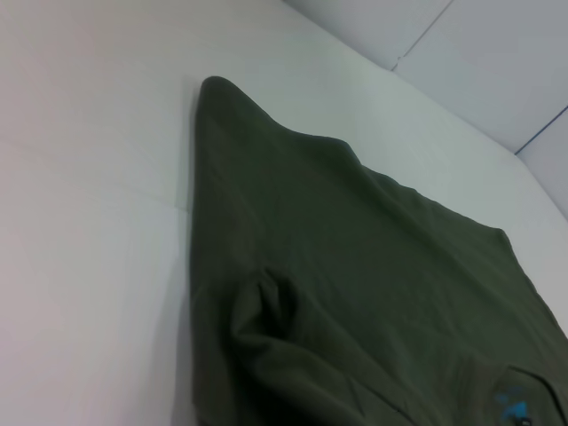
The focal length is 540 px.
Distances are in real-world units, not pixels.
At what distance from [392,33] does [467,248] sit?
1.510ft

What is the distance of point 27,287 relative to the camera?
0.238 meters

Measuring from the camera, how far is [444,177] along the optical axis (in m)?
0.730

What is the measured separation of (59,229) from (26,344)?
0.068 metres

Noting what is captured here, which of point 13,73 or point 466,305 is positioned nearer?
point 13,73

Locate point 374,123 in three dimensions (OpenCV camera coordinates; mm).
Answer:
(124, -120, 701)

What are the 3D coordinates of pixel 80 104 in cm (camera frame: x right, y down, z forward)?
(-12.7, -7.2, 35.1)

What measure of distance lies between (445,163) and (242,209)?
486mm

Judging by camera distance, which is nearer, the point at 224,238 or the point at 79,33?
the point at 224,238

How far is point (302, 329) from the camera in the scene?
1.055ft

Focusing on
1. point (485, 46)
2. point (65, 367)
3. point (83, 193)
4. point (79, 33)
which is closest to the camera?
point (65, 367)

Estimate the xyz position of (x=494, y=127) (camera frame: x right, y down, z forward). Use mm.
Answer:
(429, -177, 1081)

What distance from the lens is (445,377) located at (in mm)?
389

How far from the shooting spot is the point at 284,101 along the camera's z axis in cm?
56.6

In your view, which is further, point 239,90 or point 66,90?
point 239,90

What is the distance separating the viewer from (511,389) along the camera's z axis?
1.433 feet

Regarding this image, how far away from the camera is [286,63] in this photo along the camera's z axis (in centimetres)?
65.0

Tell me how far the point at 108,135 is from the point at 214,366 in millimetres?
169

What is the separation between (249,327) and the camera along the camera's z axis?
0.297 meters

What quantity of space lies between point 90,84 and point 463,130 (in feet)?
2.562

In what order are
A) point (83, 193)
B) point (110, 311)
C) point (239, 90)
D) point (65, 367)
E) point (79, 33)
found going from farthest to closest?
point (239, 90), point (79, 33), point (83, 193), point (110, 311), point (65, 367)

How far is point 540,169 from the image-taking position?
1.095m

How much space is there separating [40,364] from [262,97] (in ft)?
1.233
